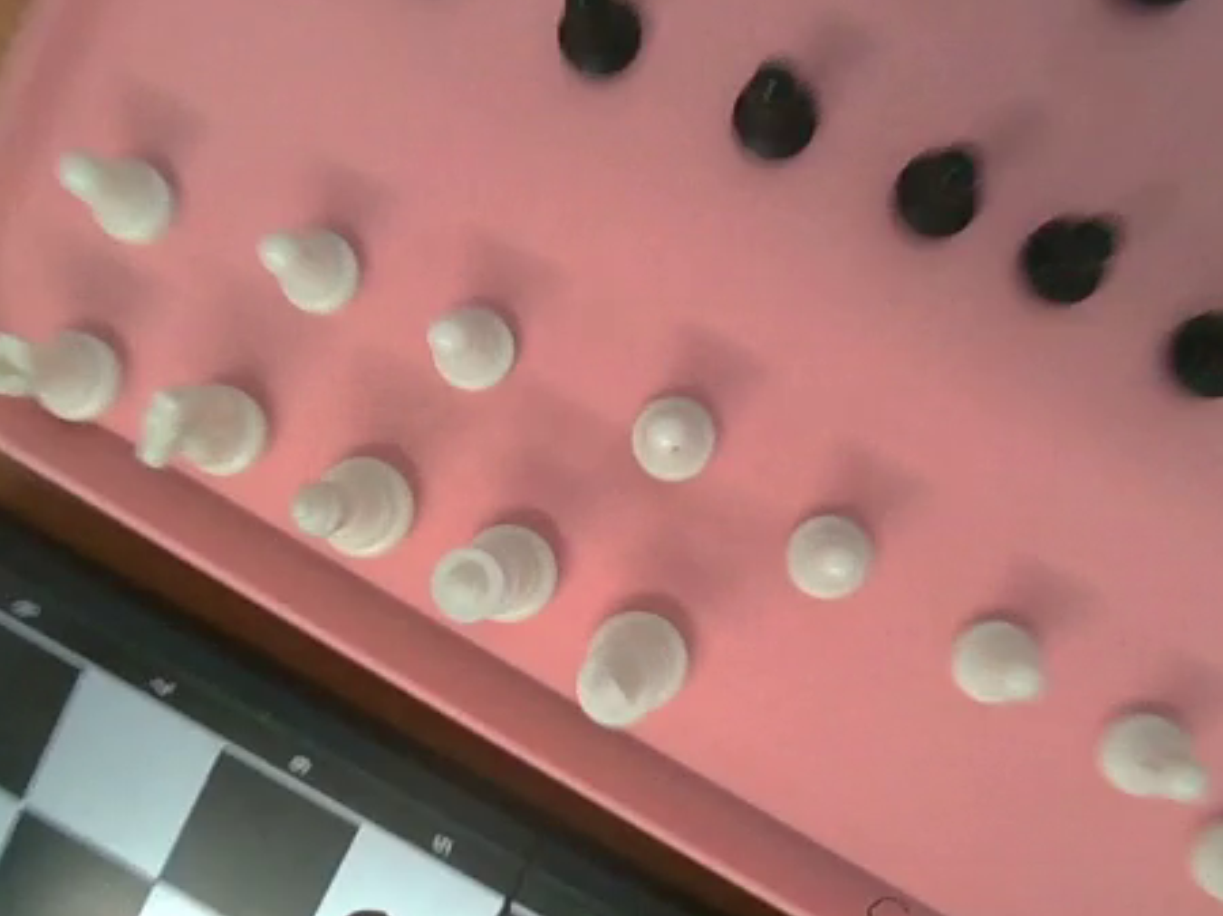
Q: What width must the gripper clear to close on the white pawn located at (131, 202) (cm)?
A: 1.4 cm
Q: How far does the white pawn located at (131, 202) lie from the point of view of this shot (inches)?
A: 8.0 in
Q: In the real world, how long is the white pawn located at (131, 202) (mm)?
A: 21 mm
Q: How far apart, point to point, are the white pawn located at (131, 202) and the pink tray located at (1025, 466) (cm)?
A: 17.9 cm
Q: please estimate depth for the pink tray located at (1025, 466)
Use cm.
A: 20.1 cm
